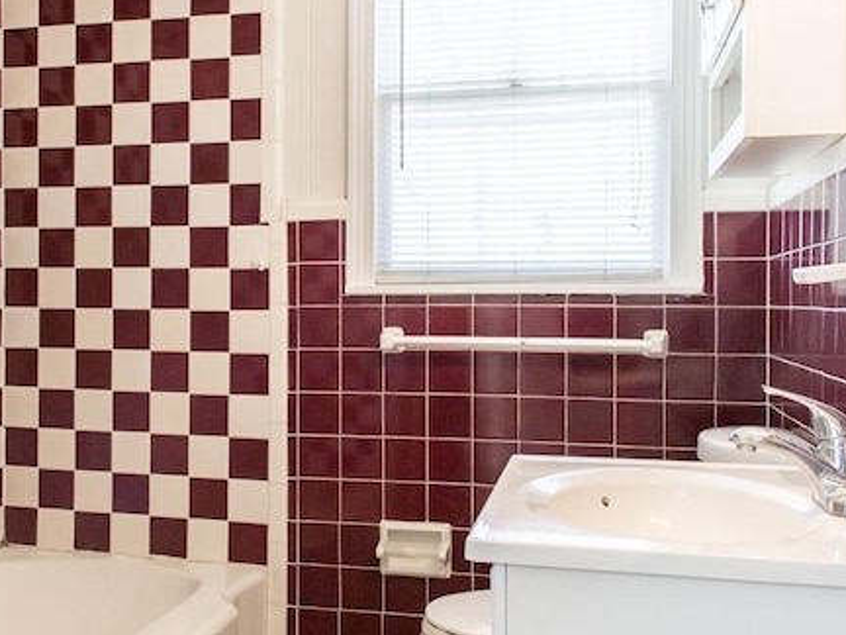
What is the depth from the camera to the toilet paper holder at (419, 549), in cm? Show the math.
Opposite edges: (375, 550), (452, 550)
Actual size across the line of sight ≈ 19.1 cm
Apparent size = 452 - 375 = 77 px
Focal length ≈ 1150 px
Distance = focal length · actual size / apparent size = 1150 · 19.1 / 77 = 285.3 cm
